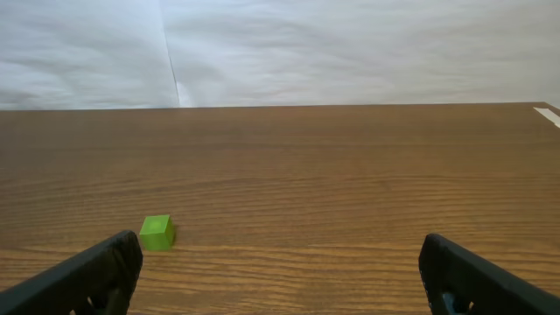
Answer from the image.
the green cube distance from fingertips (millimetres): 240
